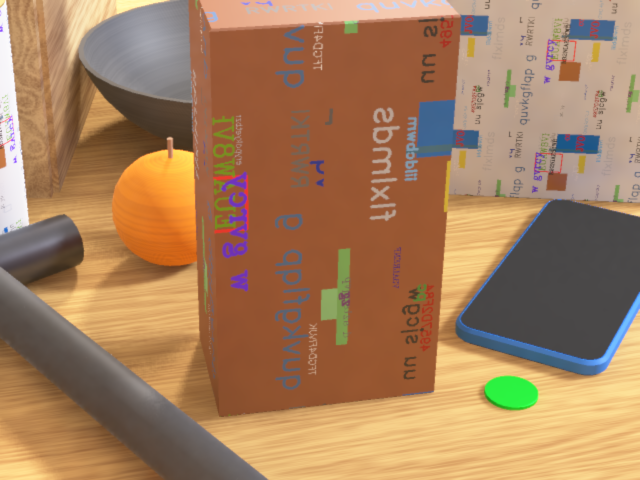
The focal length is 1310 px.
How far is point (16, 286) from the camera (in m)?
0.587
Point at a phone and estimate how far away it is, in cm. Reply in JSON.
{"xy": [561, 290], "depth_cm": 62.5}
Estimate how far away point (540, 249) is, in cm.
66.0
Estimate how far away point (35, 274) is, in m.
0.628
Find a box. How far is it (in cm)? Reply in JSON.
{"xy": [321, 196], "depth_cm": 50.5}
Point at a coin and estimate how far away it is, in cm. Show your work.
Pixel: (511, 393)
Endpoints: (484, 393), (538, 393)
Size in pixels = 538 - 484 = 54 px
Real size ~ 2.3 cm
Depth = focal length * real size / size in pixels = 1310 * 2.3 / 54 = 55.8 cm
